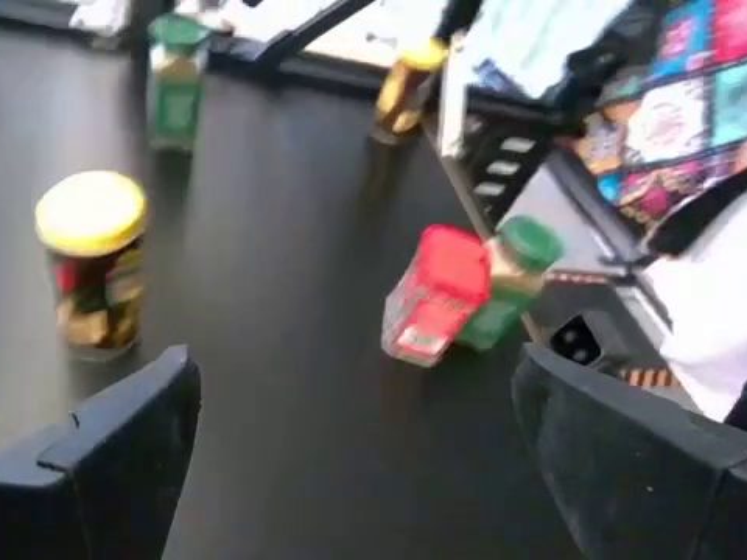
Imagine someone sliding the yellow lid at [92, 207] over to the green-lidded jar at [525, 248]. Right or left, in the image?
a: right
b: left
-> a
Does the yellow lid span more than 2.6 centimeters in width?
a: Yes
b: No
-> a
